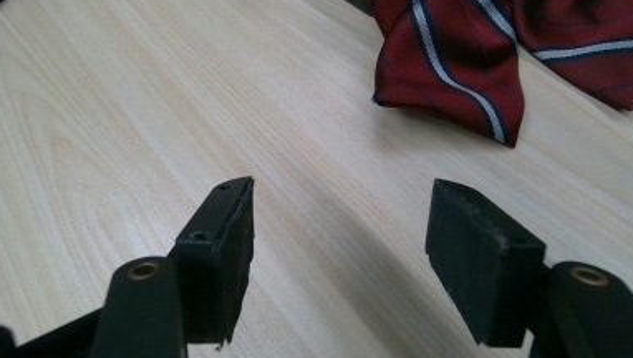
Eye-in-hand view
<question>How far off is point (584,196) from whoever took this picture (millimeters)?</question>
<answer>138 mm</answer>
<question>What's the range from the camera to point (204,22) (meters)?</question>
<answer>0.195 m</answer>
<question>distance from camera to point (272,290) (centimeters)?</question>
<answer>14.2 cm</answer>
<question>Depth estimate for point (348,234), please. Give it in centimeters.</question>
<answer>14.6 cm</answer>
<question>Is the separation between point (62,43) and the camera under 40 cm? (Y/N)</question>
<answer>Y</answer>
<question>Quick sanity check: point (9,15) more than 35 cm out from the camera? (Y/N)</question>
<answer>N</answer>
